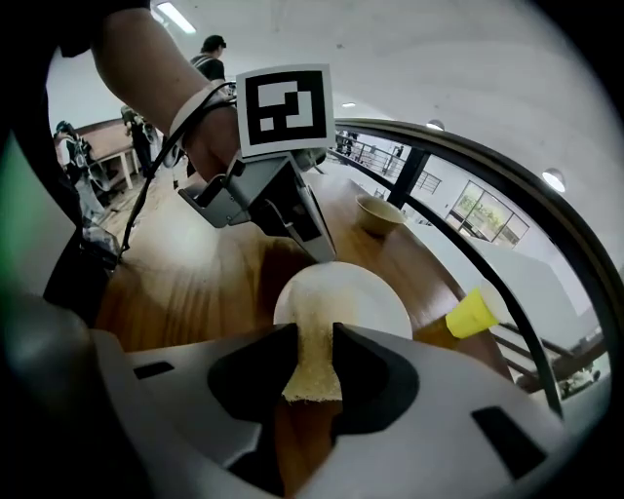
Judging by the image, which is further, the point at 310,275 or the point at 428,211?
the point at 428,211

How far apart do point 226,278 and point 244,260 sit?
34 millimetres

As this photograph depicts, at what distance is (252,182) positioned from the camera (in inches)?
3.90

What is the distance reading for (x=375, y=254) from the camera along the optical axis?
0.839 ft

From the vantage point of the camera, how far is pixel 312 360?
0.097m

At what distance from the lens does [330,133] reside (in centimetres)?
8.2

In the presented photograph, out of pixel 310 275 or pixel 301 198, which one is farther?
pixel 310 275

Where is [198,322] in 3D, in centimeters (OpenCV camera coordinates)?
(-11.9, 7.3, 11.8)

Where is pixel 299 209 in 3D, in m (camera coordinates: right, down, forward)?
(-0.014, -0.037, 0.129)

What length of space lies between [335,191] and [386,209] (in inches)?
7.01

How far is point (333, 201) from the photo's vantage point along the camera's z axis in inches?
15.12

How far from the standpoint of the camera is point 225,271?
6.66 inches

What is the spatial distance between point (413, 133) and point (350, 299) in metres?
0.561

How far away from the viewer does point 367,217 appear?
0.911ft

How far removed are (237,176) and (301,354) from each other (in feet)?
0.471

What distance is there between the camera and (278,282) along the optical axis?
0.576ft

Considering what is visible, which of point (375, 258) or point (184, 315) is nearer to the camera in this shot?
point (184, 315)
